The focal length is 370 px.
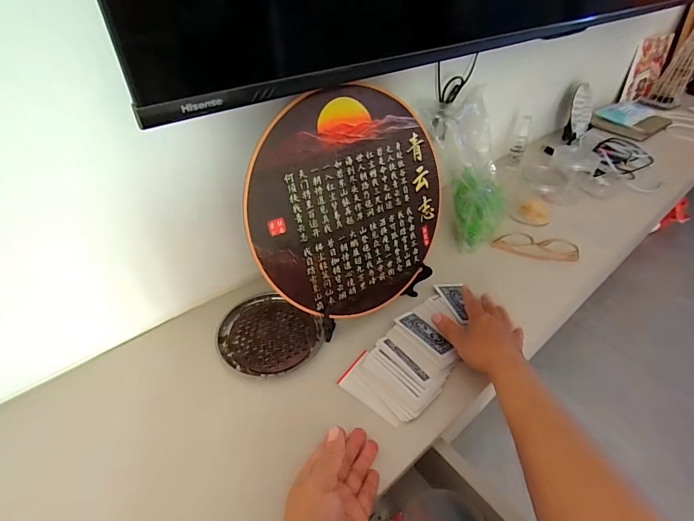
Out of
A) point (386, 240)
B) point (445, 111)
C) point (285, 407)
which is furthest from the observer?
point (445, 111)

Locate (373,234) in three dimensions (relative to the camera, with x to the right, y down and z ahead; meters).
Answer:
(0.036, -0.036, 0.507)

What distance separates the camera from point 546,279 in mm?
1029

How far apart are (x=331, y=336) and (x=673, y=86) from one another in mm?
1972

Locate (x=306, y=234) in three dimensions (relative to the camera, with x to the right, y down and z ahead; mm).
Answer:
(-50, -32, 452)

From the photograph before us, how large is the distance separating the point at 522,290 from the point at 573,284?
0.133 meters

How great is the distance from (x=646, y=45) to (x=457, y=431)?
5.591 feet

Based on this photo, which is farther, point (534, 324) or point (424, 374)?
point (534, 324)

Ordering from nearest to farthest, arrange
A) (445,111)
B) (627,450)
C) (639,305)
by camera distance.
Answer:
(445,111) → (627,450) → (639,305)

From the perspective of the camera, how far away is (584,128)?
1.176 meters

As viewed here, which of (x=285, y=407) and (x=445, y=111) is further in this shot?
(x=445, y=111)

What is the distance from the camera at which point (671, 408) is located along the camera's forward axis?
3.554 ft

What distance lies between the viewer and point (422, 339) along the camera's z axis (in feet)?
1.722

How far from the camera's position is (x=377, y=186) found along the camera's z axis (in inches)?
19.38

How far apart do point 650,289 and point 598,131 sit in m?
0.670

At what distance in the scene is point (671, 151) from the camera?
1186 millimetres

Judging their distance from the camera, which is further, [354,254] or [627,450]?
[627,450]

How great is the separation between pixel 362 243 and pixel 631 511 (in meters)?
0.357

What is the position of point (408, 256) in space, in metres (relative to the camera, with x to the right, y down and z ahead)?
(0.093, -0.006, 0.556)

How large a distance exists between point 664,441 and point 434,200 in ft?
3.013

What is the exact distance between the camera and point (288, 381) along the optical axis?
0.488 m

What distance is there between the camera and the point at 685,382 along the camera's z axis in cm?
107.6

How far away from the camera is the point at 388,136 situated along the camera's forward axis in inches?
19.20
